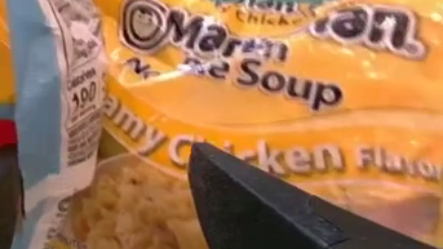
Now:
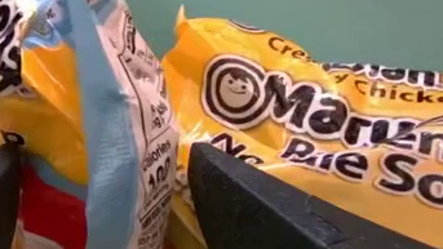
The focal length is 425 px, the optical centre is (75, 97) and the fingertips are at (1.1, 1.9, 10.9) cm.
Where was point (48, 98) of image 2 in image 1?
out of view
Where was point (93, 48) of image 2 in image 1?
out of view
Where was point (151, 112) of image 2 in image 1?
[74, 43]
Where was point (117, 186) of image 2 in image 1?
[43, 101]
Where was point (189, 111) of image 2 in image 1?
[109, 43]
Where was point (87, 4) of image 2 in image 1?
out of view
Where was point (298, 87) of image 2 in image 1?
[193, 18]
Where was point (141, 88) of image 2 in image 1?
[71, 25]
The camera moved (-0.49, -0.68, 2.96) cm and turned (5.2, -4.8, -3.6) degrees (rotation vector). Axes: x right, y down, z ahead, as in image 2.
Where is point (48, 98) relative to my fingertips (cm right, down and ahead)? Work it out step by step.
Match in image 1: out of view, so can't triangulate
Depth by eye ≈ 9.1 cm
Right of the camera = (x - centre x) × depth / focal length = (48 - 75) × 9.1 / 425 = -0.6 cm
Down from the camera = (y - centre y) × depth / focal length = (98 - 97) × 9.1 / 425 = 0.0 cm
From the fingertips = (right, down, depth) - fingertips = (-0.6, 0.0, 9.1) - (1.1, 1.9, 10.9) = (-1.7, -1.9, -1.8) cm
Between the fingers? no
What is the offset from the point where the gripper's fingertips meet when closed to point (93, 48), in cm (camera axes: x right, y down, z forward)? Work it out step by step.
Match in image 1: out of view, so can't triangulate
Depth by eye ≈ 9.2 cm
Right of the camera = (x - centre x) × depth / focal length = (93 - 75) × 9.2 / 425 = 0.4 cm
Down from the camera = (y - centre y) × depth / focal length = (48 - 97) × 9.2 / 425 = -1.1 cm
From the fingertips = (right, down, depth) - fingertips = (0.4, -1.1, 9.2) - (1.1, 1.9, 10.9) = (-0.7, -3.0, -1.7) cm
Between the fingers? no
